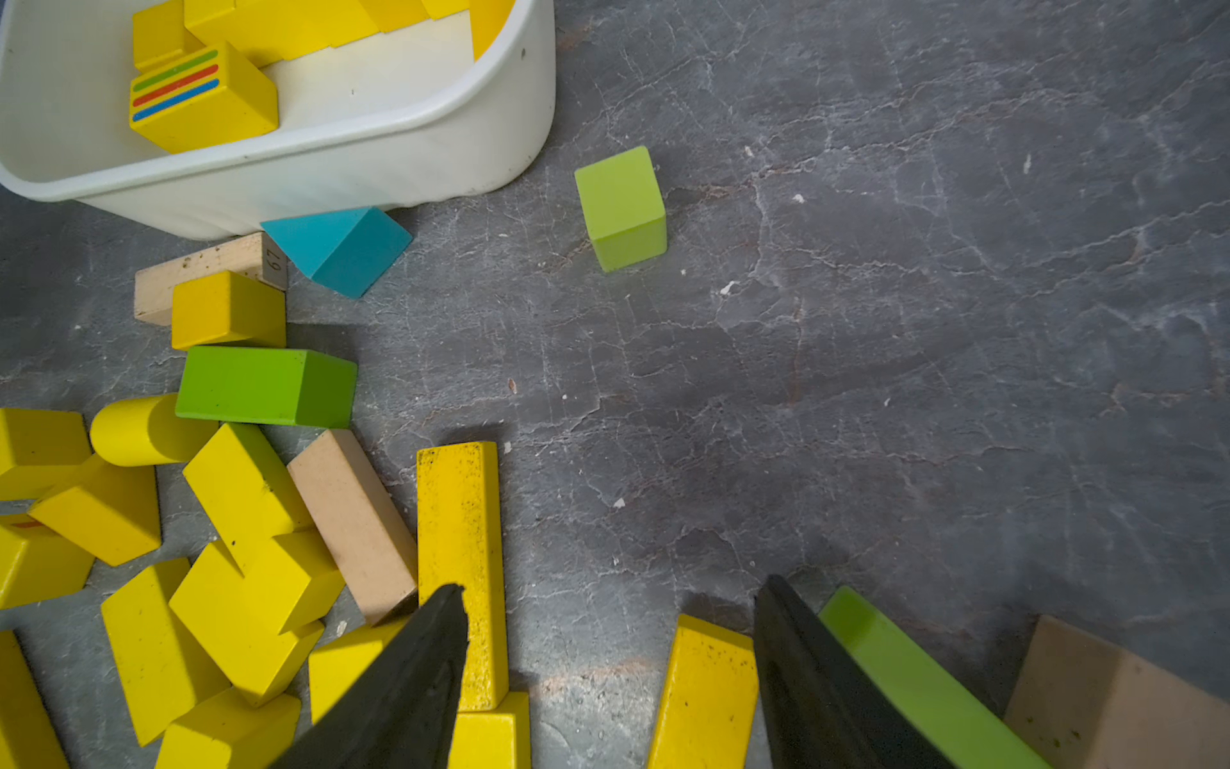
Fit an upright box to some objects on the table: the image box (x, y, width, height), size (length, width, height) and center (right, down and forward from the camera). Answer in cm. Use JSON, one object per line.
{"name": "light green cube", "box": [575, 146, 93, 126], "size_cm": [3.3, 3.0, 3.1], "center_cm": [0.4, -6.4, 17.9]}
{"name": "green rectangular block", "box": [176, 345, 181, 84], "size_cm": [6.2, 2.9, 3.0], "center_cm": [-15.2, 0.2, 19.0]}

